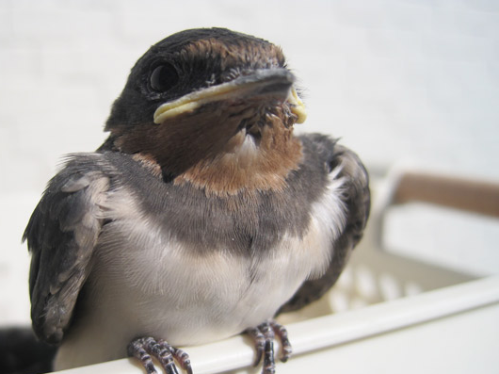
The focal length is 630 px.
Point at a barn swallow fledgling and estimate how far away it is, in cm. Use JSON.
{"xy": [193, 212], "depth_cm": 11.4}
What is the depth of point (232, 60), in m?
0.109
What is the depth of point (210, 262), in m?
0.115
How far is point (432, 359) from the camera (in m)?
0.128
